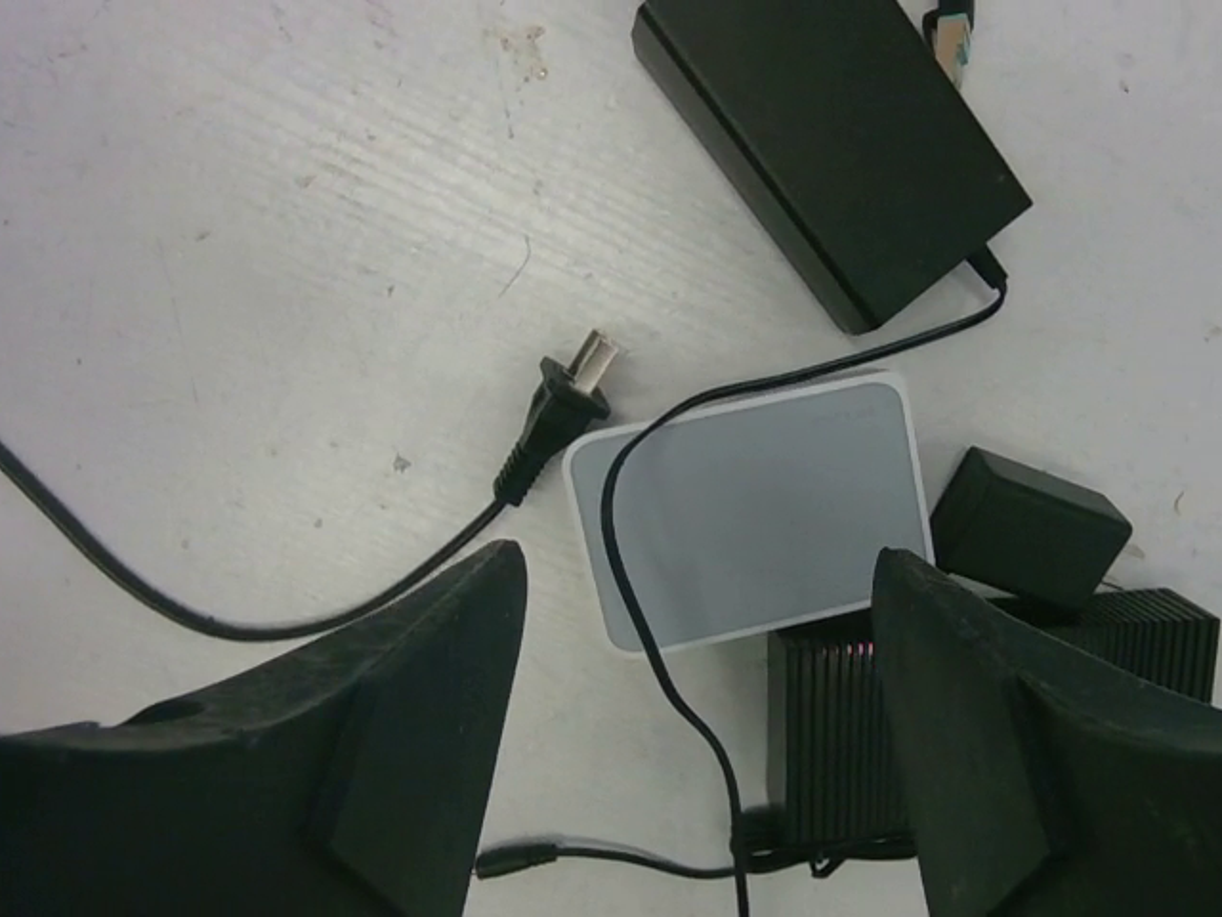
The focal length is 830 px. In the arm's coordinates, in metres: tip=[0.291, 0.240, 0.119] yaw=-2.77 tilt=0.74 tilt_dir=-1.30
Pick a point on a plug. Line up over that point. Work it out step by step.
Plug: at (566, 405)
Spot straight below the gripper: (670, 477)
Gap right in the image ≈ -0.029 m
Gap up in the image ≈ 0.021 m
Image right, in the arm's axes = (cos(yaw), sin(yaw)) = (cos(-2.77), sin(-2.77)) = (-0.932, -0.363)
Image up, in the arm's axes = (-sin(yaw), cos(yaw)) = (0.363, -0.932)
Move = gap right × image right + gap up × image up = -0.029 × (-0.932, -0.363) + 0.021 × (0.363, -0.932) = (0.035, -0.009) m
Target = tip + move = (0.291, 0.240) + (0.035, -0.009) = (0.326, 0.231) m
Length of the move = √(0.035² + (-0.009)²) = 0.036 m
Lined up to begin with (within 0.02 m)? 0.036 ≥ 0.02, so no
